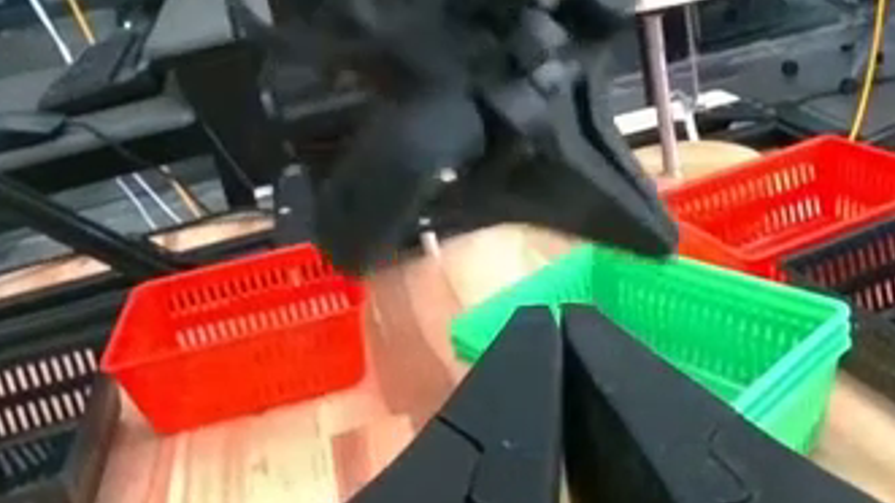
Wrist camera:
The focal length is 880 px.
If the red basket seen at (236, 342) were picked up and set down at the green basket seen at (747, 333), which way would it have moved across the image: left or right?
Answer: Right
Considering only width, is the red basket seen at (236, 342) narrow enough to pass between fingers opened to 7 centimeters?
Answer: No
